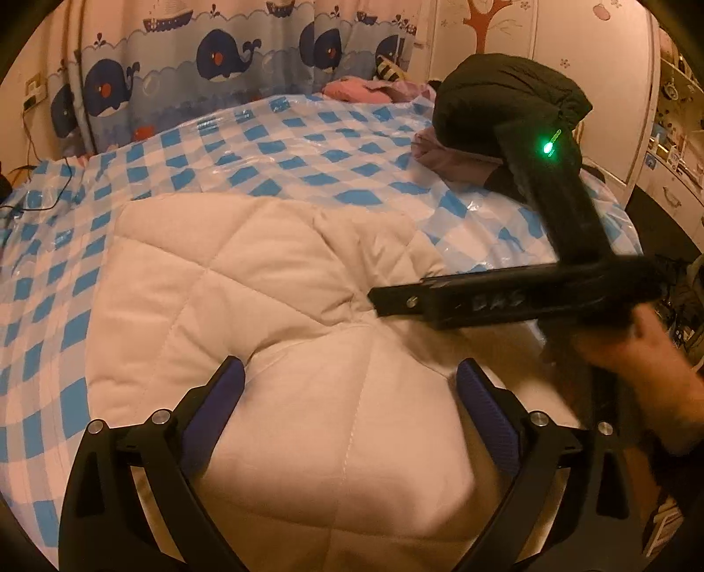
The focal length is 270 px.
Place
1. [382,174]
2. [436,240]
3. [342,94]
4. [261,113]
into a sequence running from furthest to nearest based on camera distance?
[342,94] > [261,113] > [382,174] > [436,240]

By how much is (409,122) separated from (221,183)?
662 millimetres

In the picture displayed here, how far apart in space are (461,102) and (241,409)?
456 millimetres

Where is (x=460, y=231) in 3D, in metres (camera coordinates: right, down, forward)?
(0.141, -0.071, 0.322)

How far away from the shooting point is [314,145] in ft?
1.911

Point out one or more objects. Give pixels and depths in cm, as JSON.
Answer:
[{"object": "cream quilted garment", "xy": [247, 273], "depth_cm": 11.5}]

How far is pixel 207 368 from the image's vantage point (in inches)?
4.37

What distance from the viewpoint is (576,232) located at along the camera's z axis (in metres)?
0.085

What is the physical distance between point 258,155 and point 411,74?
3.971ft

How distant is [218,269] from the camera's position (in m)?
0.113

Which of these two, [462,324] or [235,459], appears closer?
[235,459]

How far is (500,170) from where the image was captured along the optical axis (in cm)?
40.7

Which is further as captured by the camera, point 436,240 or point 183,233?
point 436,240

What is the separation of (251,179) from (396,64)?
3.947 ft

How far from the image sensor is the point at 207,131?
23.12 inches

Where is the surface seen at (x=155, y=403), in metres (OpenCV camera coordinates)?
(-0.089, 0.053, 0.093)

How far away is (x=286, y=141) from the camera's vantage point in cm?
58.2

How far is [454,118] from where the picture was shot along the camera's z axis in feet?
1.130
